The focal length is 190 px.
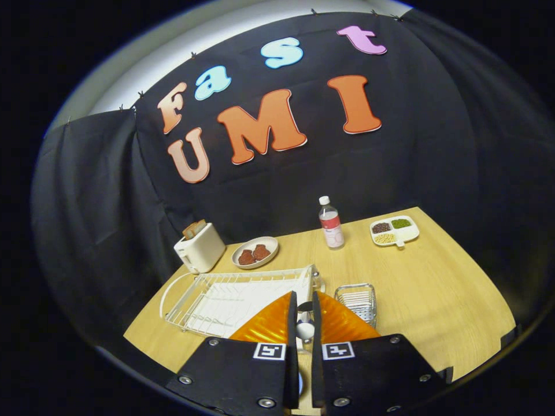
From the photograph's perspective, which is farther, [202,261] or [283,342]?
[202,261]

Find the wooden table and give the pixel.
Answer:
(436,289)

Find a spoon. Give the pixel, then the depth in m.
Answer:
(304,329), 0.089 m

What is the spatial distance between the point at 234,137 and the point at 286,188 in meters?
0.345

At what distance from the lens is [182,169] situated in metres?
0.904

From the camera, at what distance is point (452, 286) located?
8.83 inches

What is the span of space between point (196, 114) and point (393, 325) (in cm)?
111.9

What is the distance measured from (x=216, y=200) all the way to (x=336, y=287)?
28.51 inches

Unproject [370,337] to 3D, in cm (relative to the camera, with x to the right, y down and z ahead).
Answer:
(4.5, 7.6, 6.6)

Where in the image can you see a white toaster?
(199, 248)

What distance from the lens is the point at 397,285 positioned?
318mm

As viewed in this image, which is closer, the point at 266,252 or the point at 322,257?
the point at 322,257

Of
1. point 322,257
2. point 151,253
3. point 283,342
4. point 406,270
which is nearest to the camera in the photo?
point 283,342

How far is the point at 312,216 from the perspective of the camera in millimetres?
783

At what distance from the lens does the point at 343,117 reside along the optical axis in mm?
593

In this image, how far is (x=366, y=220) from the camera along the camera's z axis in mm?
661

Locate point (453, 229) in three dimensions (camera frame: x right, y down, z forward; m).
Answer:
(0.794, 0.106, 0.577)

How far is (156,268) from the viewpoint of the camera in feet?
3.037

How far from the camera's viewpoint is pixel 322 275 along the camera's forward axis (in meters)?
0.461

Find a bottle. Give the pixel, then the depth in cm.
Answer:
[331, 224], 52.9 cm

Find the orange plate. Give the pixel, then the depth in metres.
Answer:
[266, 326], 0.086 metres

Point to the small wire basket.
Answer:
(358, 300)

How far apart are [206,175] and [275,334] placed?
904 mm
